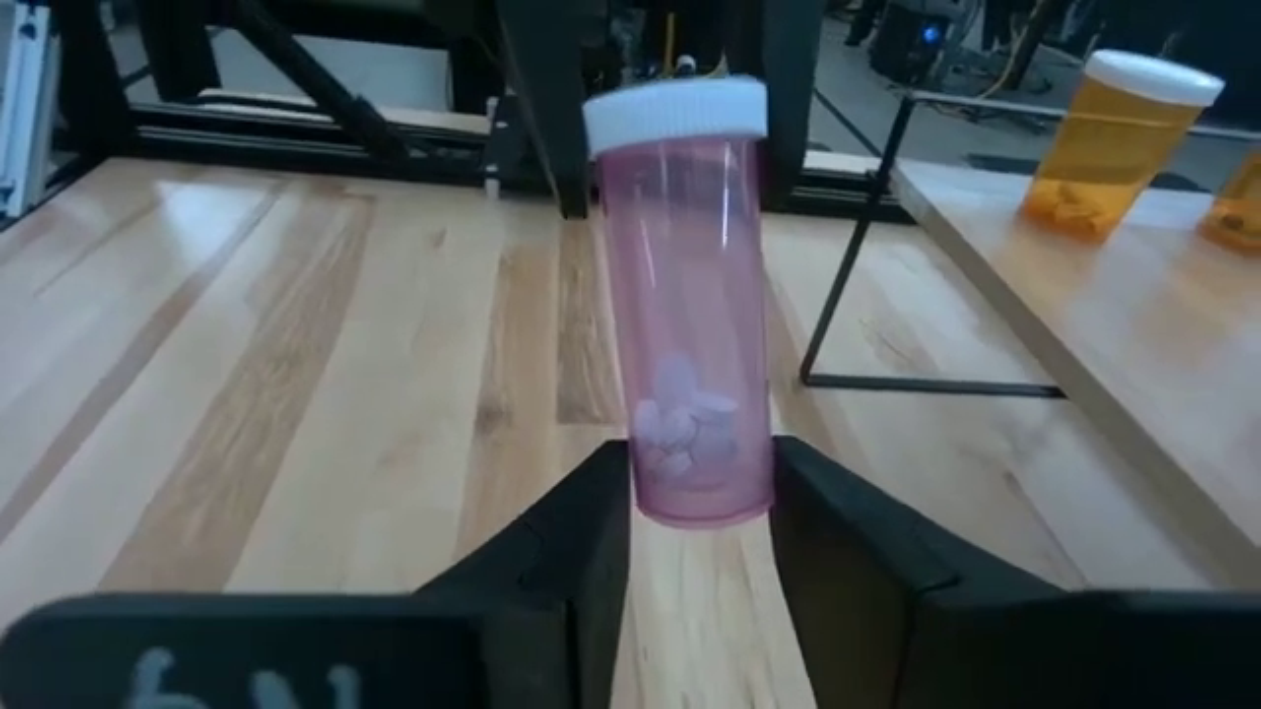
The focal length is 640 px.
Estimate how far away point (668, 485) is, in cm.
9.7
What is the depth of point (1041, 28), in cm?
399.4
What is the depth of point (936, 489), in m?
0.351
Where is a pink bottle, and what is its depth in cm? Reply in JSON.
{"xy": [676, 130], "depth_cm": 8.8}
